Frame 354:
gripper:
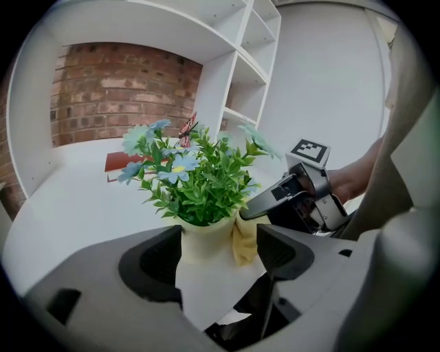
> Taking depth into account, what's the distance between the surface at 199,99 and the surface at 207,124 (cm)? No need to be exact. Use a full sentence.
Taking depth into account, the surface at 199,99 and the surface at 207,124 are 16 centimeters apart.
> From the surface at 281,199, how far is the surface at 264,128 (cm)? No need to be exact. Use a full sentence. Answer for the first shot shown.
The actual distance between the surface at 281,199 and the surface at 264,128 is close to 85 centimeters.
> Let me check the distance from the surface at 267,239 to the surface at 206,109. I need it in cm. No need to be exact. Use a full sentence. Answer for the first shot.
The surface at 206,109 lies at a distance from the surface at 267,239 of about 50 centimeters.
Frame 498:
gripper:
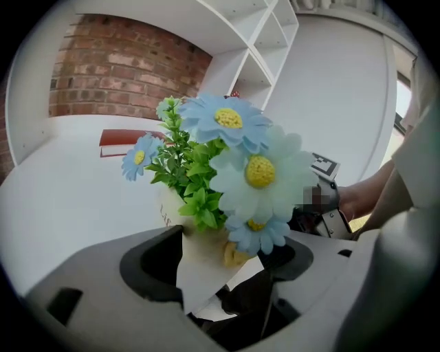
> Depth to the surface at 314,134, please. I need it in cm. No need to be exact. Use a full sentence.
The surface at 314,134 lies at roughly 58 centimeters from the camera.
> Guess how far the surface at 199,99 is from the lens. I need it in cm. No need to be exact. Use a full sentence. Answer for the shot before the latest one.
The surface at 199,99 lies at roughly 44 centimeters from the camera.
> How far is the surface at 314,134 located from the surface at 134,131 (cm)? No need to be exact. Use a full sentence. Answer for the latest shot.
distance from the surface at 314,134 to the surface at 134,131 is roughly 106 centimeters
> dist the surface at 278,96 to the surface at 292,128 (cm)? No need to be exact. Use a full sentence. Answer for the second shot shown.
The Euclidean distance from the surface at 278,96 to the surface at 292,128 measures 31 centimeters.
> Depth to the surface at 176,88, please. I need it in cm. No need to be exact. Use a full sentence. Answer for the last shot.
The scene depth at the surface at 176,88 is 44 centimeters.
